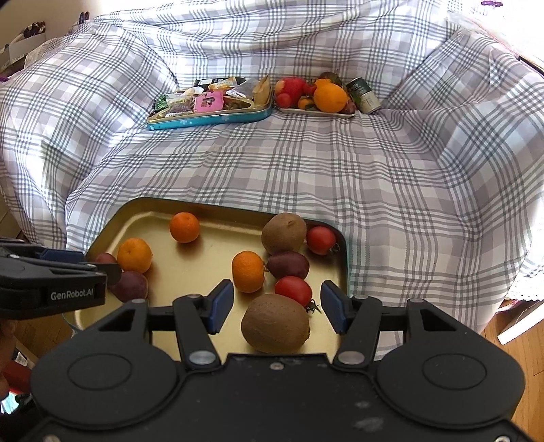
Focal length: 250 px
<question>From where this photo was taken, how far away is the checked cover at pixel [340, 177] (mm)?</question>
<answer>Around 372mm</answer>
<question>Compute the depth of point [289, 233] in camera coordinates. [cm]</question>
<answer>Around 27cm</answer>
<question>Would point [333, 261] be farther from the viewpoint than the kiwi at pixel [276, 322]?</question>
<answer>Yep</answer>
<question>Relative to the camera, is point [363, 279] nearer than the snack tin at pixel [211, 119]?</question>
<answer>Yep</answer>
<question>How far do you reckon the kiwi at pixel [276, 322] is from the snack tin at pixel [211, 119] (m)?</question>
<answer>Around 0.45m</answer>
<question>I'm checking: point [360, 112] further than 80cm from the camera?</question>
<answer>Nope</answer>
